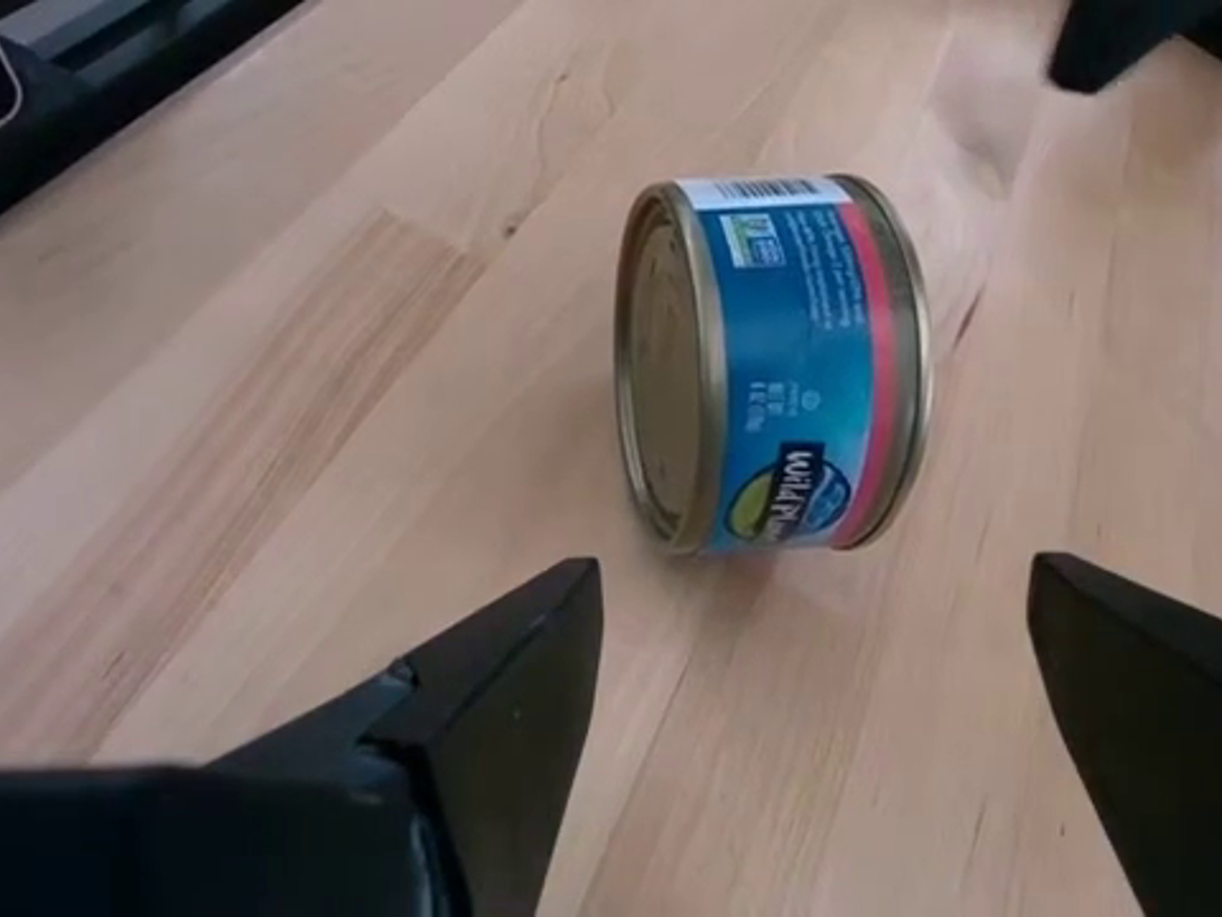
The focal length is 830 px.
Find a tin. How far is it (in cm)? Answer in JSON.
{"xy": [772, 314], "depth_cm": 14.3}
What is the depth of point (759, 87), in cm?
30.1
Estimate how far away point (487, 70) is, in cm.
26.1
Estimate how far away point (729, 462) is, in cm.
14.8
